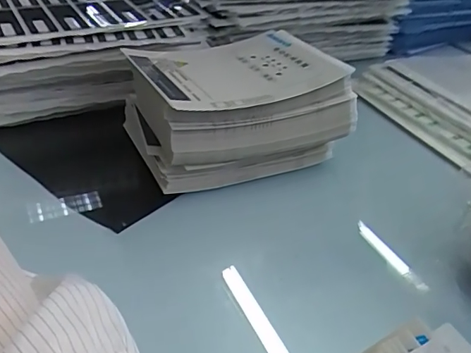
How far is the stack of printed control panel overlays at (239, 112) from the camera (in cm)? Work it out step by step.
Edge pixels: (124, 124), (357, 96)
Physical span ≈ 23.9 cm
Span in pixels = √((357 − 124)² + (124 − 96)²) = 235 px
Focal length ≈ 470 px
Depth = focal length × physical span / span in pixels = 470 × 23.9 / 235 = 47.8 cm
